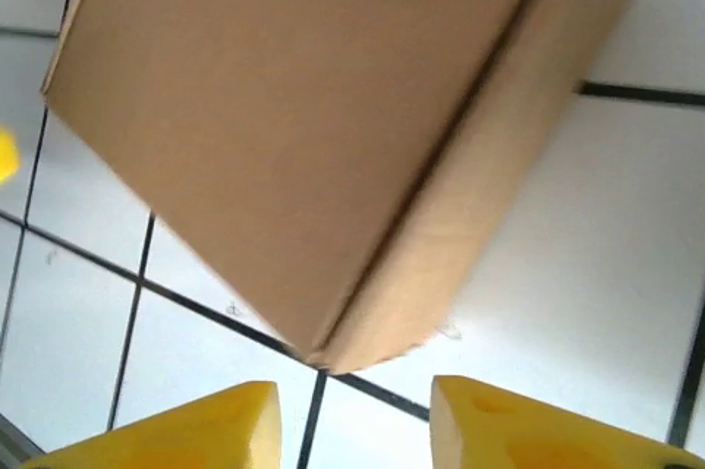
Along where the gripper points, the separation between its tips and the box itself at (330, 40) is 7.1 centimeters.
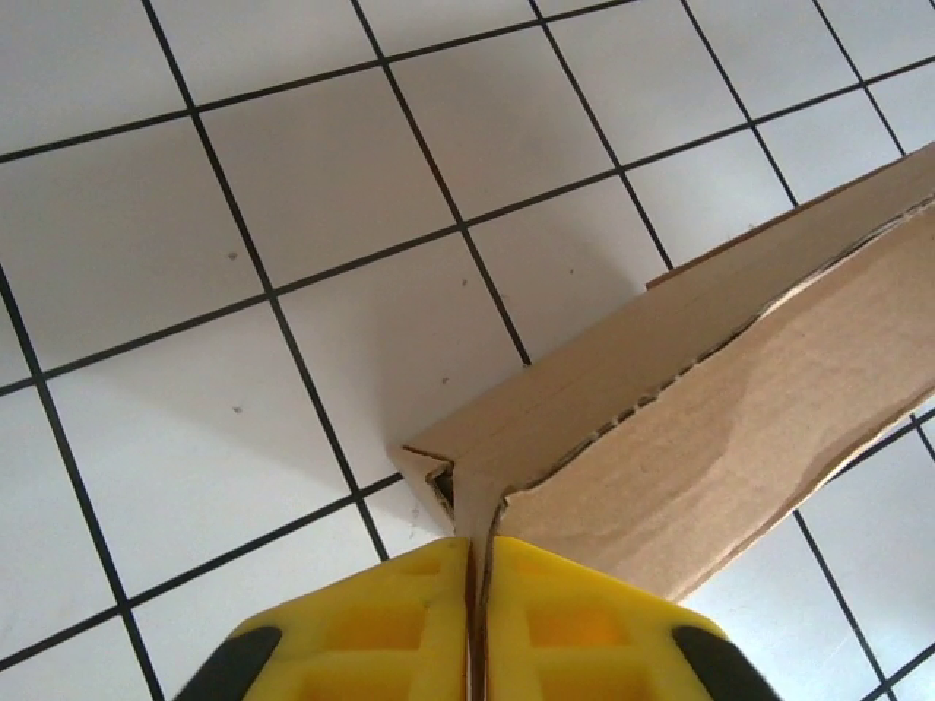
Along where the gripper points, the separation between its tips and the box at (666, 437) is 2.9 centimeters.
